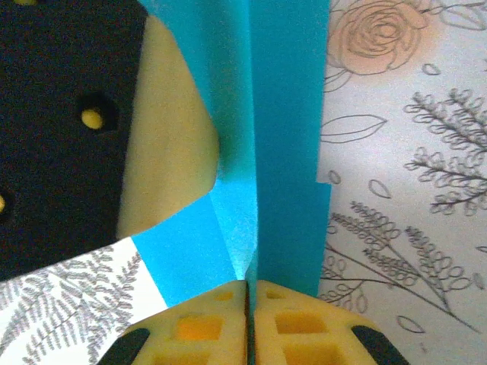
how far is the hand from the paper at (403, 152) at the finger tips
Tell me briefly.
Distance from the claw tips to the paper at (403, 152) is estimated at 63 mm.
